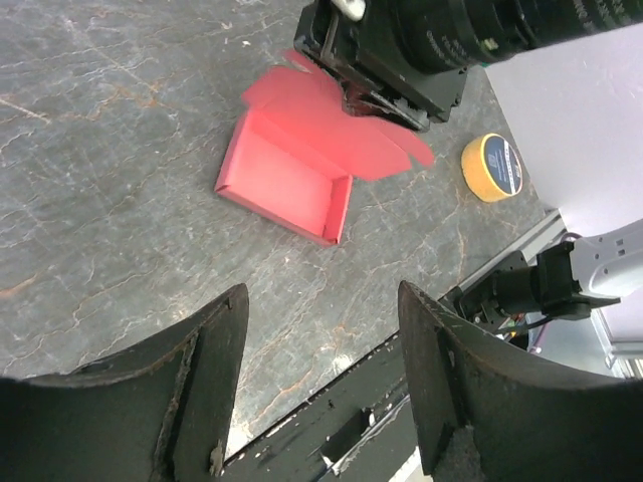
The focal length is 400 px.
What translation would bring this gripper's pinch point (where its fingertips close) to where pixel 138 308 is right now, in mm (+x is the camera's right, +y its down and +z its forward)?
(-141, 31, 146)

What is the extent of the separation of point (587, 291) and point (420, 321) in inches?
16.03

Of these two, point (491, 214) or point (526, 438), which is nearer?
point (526, 438)

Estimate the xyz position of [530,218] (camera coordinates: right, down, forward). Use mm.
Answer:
(359, -42, 693)

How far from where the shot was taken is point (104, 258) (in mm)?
290

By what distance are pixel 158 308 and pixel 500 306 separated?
43.9 cm

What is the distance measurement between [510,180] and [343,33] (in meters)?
0.51

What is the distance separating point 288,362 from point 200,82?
27.3 cm

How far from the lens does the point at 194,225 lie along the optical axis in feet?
1.10

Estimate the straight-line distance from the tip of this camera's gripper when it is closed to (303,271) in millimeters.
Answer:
241

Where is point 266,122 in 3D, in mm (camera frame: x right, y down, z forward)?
(-57, -111, 365)

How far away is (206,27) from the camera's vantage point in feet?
1.27

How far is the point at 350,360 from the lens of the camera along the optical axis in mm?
397

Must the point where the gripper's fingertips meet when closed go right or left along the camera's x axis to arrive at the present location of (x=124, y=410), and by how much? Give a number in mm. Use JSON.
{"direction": "left", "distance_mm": 28}

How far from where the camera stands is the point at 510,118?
0.75 meters

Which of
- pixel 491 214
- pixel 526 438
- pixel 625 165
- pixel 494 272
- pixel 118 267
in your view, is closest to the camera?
pixel 526 438

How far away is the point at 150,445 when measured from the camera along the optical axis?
66 mm

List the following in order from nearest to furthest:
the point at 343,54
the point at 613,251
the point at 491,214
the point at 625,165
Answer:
the point at 343,54, the point at 613,251, the point at 491,214, the point at 625,165

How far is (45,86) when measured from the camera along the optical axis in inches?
11.52

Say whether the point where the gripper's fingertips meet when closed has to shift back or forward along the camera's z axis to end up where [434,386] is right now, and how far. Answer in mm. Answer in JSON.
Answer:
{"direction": "back", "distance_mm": 51}

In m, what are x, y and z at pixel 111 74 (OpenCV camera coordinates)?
(-0.179, -0.138, 0.323)

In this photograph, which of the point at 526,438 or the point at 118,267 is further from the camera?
the point at 118,267

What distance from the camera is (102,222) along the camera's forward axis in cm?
29.5

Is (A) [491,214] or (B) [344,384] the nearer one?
(B) [344,384]

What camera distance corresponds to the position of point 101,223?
0.29 metres

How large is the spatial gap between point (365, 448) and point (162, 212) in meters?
0.29

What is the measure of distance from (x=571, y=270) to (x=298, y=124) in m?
0.35
